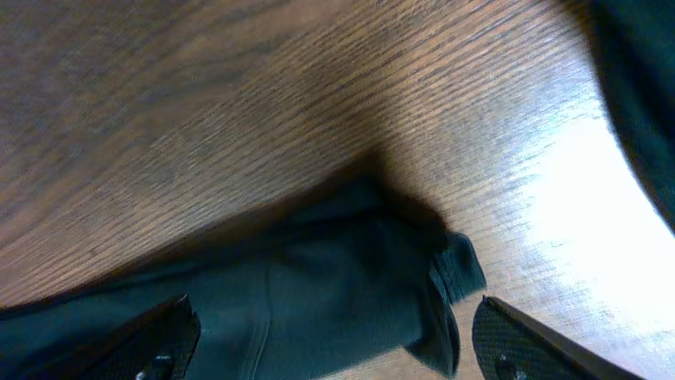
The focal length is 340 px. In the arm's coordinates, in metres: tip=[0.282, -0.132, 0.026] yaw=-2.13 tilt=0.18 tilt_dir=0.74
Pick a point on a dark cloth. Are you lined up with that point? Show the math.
Dark cloth: pixel (333, 290)
Spot straight below the gripper: (350, 250)
Gap right in the image ≈ -0.006 m
Gap up in the image ≈ -0.018 m
Image right, in the arm's axes = (cos(yaw), sin(yaw)) = (cos(-2.13), sin(-2.13)) = (-0.531, -0.848)
Image up, in the arm's axes = (-sin(yaw), cos(yaw)) = (0.848, -0.531)
Move = gap right * image right + gap up * image up = -0.006 * (-0.531, -0.848) + (-0.018) * (0.848, -0.531) = (-0.012, 0.015) m
Goal = tip + move = (0.282, -0.132) + (-0.012, 0.015) = (0.270, -0.117) m
Distance to move = sqrt((-0.012)^2 + 0.015^2) = 0.019 m
Lined up (within 0.02 m)? 0.019 < 0.02, so yes
